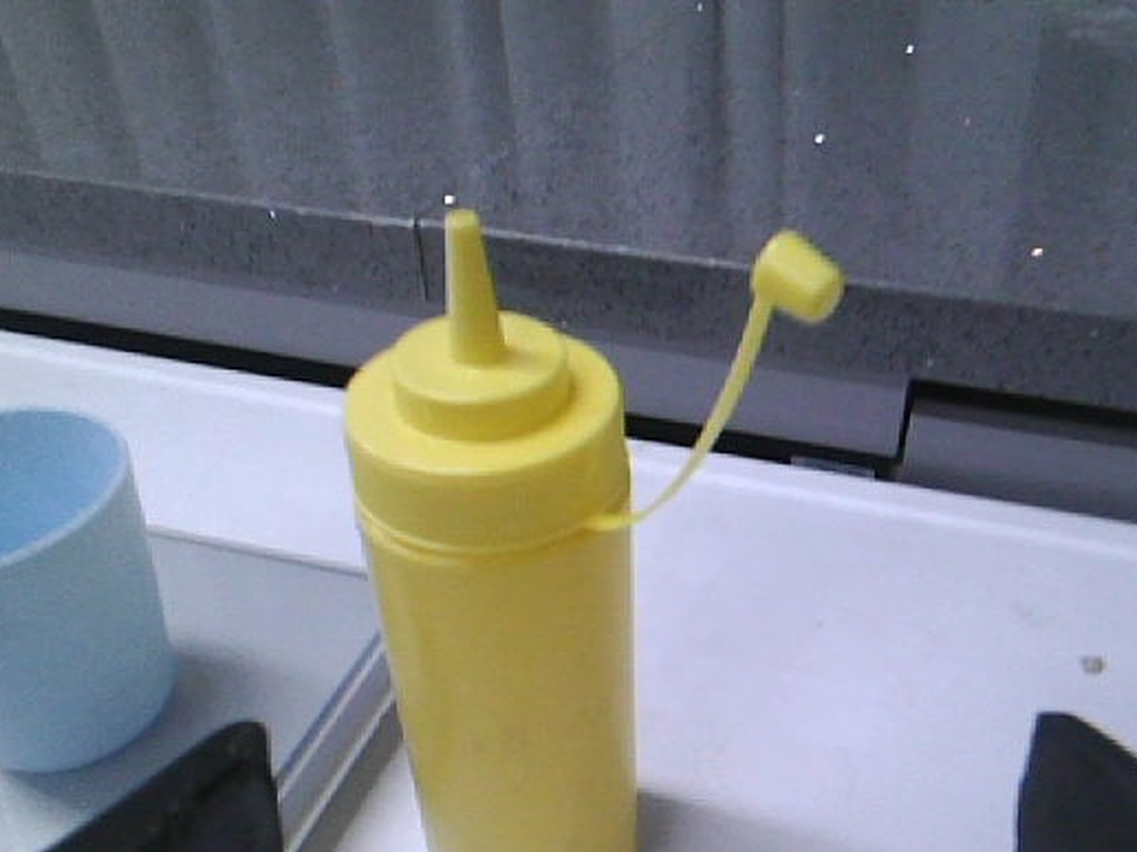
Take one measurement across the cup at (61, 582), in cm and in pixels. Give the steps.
Actual size ~ 10.2 cm
Edges: (61, 412), (61, 769)
Size in the image = 769 - 412 = 357 px
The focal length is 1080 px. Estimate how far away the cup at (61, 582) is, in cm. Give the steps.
Distance from the camera = focal length * actual size / size in the image = 1080 * 10.2 / 357 = 30.9 cm
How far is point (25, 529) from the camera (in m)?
0.317
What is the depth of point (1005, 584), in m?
0.436
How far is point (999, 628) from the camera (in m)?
0.416
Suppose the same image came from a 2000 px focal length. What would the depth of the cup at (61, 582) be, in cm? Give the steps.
Distance from the camera = focal length * actual size / size in the image = 2000 * 10.2 / 357 = 57.1 cm
